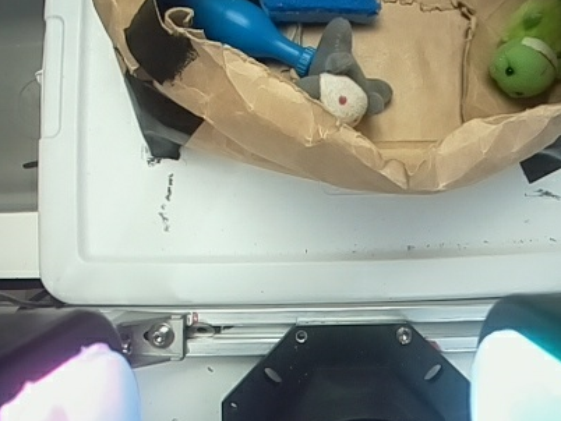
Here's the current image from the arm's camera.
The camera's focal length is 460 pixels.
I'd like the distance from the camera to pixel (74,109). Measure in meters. Around 0.295 meters.
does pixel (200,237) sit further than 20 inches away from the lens nope
